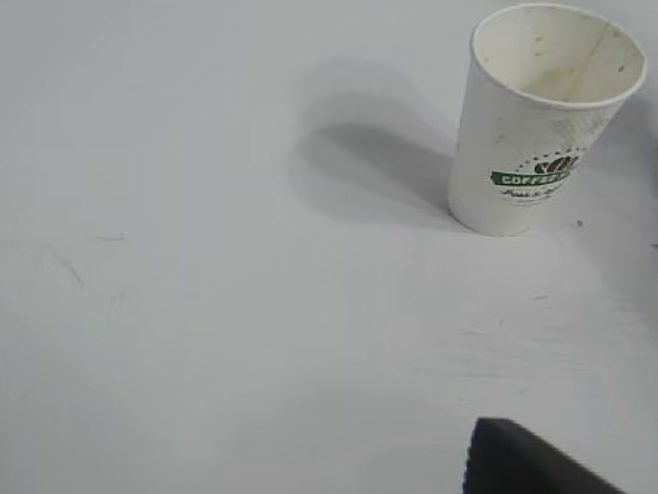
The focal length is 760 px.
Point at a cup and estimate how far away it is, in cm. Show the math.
Position in the image: (539, 116)
Opposite edges: (468, 68), (583, 158)
Size in the image = √((583 - 468)² + (158 - 68)²) = 146 px
Actual size ≈ 7.9 cm
Distance = focal length · actual size / size in the image = 760 · 7.9 / 146 = 41.1 cm
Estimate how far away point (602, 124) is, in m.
0.393
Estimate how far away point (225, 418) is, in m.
0.402
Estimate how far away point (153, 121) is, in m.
0.536
